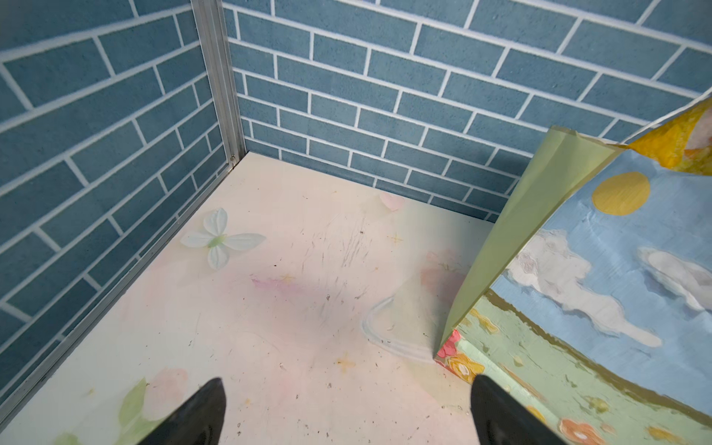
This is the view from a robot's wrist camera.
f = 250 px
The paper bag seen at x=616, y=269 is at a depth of 0.179m.
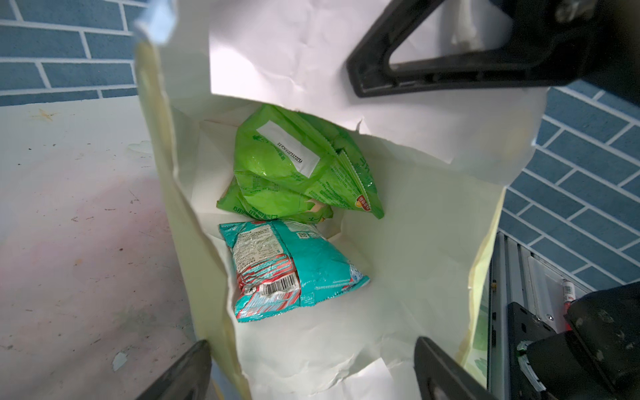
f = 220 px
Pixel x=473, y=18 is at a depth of 0.075m.
